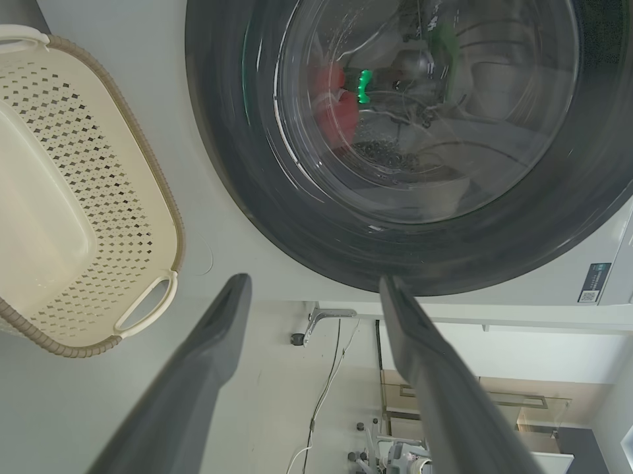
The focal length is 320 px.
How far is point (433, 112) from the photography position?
1.255ft

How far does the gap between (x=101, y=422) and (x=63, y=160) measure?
0.370 m

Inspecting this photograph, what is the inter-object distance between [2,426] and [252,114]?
440mm

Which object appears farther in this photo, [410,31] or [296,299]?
[296,299]

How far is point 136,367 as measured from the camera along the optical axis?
53.5 centimetres

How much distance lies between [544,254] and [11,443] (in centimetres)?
62.5

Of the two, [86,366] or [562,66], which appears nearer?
[562,66]

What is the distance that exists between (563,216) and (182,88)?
1.450 feet

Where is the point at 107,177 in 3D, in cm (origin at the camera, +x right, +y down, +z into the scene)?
(-26.1, -7.5, 40.6)

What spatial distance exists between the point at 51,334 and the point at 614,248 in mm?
612

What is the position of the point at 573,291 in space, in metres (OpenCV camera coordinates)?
(0.317, 0.068, 0.392)

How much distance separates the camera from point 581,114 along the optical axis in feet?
0.983

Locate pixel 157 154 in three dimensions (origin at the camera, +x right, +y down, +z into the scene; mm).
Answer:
(-209, -109, 428)

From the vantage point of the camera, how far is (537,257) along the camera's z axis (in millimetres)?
347

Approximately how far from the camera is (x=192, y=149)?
41.2 cm

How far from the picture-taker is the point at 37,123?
1.187 feet

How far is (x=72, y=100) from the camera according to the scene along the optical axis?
34.6cm

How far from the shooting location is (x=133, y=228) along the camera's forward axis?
432mm

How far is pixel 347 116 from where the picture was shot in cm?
41.9

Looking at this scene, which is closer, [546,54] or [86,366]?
[546,54]

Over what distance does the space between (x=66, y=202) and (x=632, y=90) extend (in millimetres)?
618
